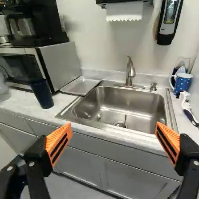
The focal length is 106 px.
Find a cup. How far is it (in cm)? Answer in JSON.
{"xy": [42, 94], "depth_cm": 58.0}
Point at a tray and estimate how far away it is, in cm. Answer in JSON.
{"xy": [80, 85], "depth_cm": 90.8}
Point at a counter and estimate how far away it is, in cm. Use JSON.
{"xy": [22, 104], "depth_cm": 68.2}
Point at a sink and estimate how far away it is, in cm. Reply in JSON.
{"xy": [122, 101], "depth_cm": 90.1}
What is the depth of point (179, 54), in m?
0.739
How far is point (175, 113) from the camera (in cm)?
58.4
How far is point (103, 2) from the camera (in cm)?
55.5
